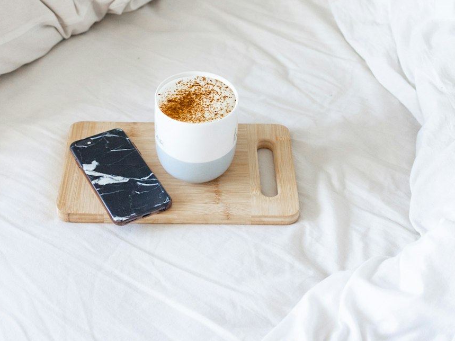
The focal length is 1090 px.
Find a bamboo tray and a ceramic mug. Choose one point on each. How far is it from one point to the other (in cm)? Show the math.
Bamboo tray: at (194, 197), depth ≈ 124.9 cm
Ceramic mug: at (195, 138), depth ≈ 121.2 cm
Gap in the image plane ≈ 7.0 cm
Depth gap = 124.9 - 121.2 = 3.7 cm
Distance = sqrt(gap in the image plane^2 + depth gap^2) = sqrt(7.0^2 + 3.7^2) = 7.9 cm
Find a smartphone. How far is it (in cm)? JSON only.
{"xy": [120, 176], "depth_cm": 125.7}
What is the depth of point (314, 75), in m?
1.46
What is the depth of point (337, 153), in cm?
133.2
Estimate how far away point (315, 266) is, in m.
1.20
